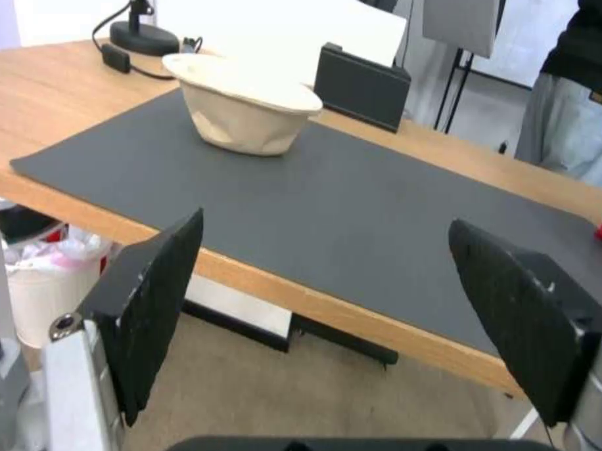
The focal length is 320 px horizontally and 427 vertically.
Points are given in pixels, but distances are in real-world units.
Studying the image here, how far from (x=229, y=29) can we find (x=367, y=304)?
30.59 inches

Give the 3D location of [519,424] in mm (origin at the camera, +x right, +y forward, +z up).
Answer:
(756, 1084, -517)

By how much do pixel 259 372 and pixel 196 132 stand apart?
0.883m

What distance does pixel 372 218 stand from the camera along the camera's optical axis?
41.0 cm

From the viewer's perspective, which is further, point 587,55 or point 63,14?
point 587,55

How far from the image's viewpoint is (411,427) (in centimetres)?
115.6

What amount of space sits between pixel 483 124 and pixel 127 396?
3.397 m

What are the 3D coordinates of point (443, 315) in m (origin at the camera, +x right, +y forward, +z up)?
(0.139, 0.310, -0.066)

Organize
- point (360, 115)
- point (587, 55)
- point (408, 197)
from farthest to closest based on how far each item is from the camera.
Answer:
point (587, 55) → point (360, 115) → point (408, 197)

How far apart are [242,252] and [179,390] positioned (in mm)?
933

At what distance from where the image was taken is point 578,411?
76 millimetres

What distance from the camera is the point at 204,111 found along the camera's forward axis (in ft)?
1.339

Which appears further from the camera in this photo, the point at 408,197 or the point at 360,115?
the point at 360,115

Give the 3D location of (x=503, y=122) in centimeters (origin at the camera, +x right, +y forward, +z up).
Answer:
(182.6, 286.2, 69.6)

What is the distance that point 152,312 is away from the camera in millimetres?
90

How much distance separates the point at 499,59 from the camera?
2613mm

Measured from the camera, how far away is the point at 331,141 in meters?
0.577

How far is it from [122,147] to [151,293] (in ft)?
1.147

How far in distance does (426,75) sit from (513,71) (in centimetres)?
68.8

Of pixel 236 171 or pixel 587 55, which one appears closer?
pixel 236 171

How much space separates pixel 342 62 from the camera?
0.690 m

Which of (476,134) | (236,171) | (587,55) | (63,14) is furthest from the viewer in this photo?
(476,134)

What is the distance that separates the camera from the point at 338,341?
136.5 centimetres
